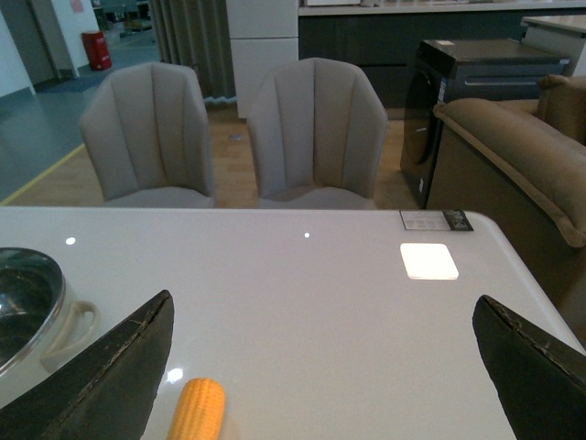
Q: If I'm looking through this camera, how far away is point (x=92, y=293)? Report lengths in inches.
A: 23.5 in
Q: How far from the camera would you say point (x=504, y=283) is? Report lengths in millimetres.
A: 618 mm
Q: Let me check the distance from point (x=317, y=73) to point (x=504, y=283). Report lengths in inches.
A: 35.5 in
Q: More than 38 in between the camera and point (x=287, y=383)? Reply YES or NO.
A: NO
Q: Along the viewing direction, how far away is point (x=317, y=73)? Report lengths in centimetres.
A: 122.4 cm
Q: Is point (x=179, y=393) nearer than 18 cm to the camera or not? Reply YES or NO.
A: NO
